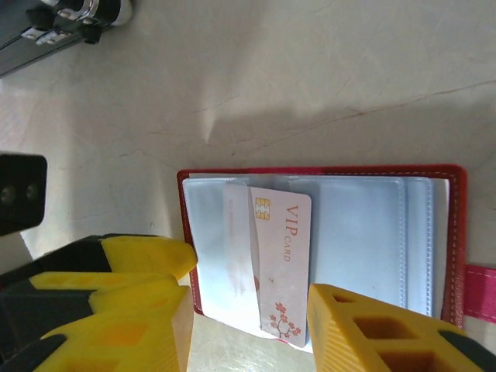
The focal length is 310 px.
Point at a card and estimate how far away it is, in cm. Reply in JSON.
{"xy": [281, 212], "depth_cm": 16.0}
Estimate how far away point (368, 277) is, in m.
0.138
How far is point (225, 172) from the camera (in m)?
0.191
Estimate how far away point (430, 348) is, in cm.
5.7
